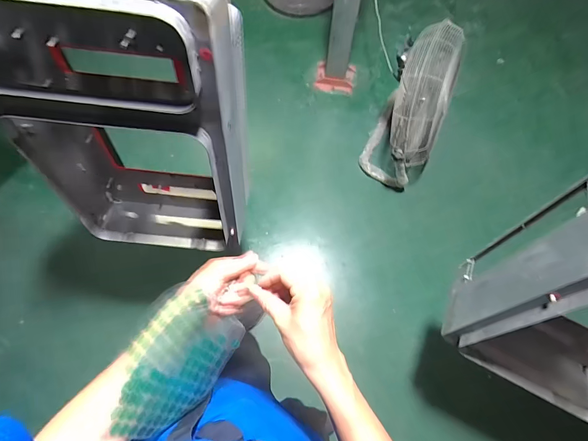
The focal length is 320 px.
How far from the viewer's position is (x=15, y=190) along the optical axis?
135.3 centimetres

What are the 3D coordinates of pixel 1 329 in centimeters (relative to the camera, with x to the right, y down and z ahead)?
(-111.7, 41.7, 121.8)

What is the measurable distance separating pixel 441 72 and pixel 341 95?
53.5 cm

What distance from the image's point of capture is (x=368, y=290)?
1.28m

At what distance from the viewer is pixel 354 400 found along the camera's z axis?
31.9 centimetres

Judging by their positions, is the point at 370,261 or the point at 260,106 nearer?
the point at 370,261

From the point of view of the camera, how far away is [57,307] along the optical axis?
130.8cm

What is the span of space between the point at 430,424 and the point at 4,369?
1564 millimetres

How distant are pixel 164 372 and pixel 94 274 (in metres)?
1.24

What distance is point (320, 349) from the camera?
0.32 meters

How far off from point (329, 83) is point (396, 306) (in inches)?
44.06

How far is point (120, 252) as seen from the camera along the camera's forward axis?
1.40 meters

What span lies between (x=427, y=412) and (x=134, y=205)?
3.922 feet

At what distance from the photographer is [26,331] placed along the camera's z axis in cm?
124.4

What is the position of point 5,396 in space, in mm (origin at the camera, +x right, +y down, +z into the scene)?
(-1037, 632, 1145)

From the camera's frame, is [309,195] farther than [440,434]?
Yes

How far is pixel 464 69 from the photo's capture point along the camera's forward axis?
2060 mm

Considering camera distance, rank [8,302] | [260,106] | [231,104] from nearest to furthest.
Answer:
[231,104], [8,302], [260,106]

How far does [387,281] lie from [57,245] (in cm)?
137.2

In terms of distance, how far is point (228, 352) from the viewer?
43.1 centimetres

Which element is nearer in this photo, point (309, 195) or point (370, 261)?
point (370, 261)

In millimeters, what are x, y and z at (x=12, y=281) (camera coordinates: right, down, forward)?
(-1146, 247, 1299)

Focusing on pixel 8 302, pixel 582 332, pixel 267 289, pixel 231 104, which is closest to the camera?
pixel 267 289
